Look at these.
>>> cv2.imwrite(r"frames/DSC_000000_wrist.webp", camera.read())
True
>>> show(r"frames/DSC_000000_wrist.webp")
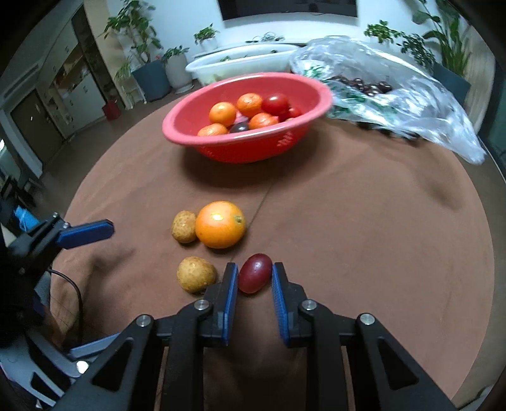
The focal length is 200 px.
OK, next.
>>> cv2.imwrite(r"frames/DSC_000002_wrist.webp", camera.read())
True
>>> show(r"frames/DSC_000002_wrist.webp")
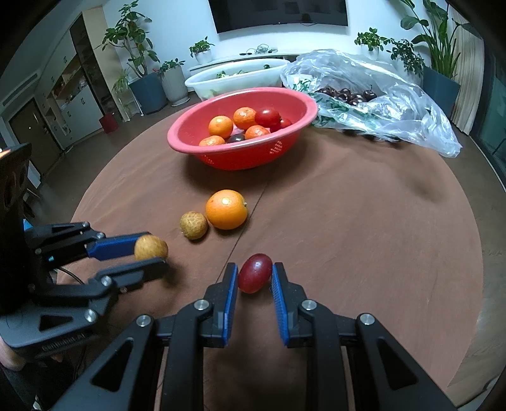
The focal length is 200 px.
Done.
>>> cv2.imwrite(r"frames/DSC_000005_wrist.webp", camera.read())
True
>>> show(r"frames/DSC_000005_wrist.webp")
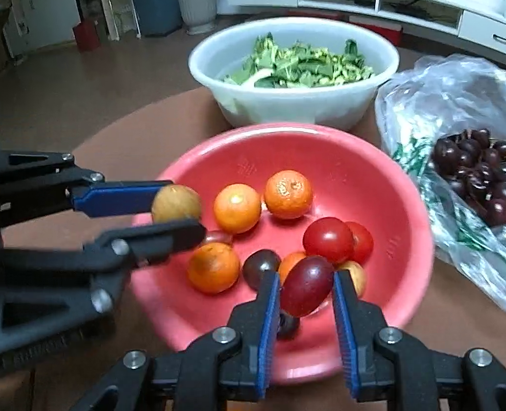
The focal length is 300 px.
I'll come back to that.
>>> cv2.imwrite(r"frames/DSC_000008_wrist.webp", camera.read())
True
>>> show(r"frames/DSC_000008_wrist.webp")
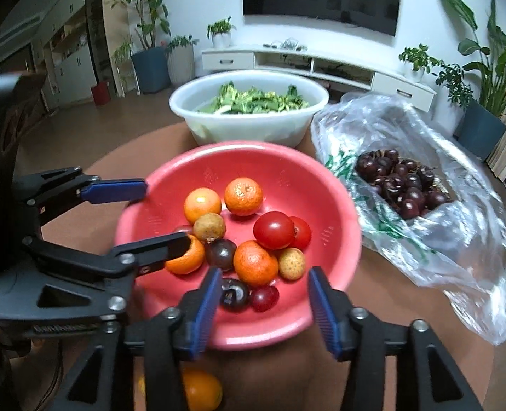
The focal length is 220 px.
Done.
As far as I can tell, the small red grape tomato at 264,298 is 14.9 centimeters from the camera.
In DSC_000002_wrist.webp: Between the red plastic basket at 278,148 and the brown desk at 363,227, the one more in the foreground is the brown desk.
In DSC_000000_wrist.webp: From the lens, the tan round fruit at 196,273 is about 12.1 centimeters away.
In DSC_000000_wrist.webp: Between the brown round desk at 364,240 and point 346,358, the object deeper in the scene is the brown round desk at 364,240.
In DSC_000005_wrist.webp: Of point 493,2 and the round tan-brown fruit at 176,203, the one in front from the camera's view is the round tan-brown fruit at 176,203.
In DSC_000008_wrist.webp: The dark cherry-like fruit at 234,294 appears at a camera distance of 15.0 centimeters.
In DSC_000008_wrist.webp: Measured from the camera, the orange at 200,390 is 9.7 centimeters away.
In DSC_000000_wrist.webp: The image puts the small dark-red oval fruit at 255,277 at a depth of 11.7 centimeters.
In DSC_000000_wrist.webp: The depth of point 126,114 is 197.8 centimeters.
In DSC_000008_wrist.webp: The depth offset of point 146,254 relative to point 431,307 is -3.8 centimeters.
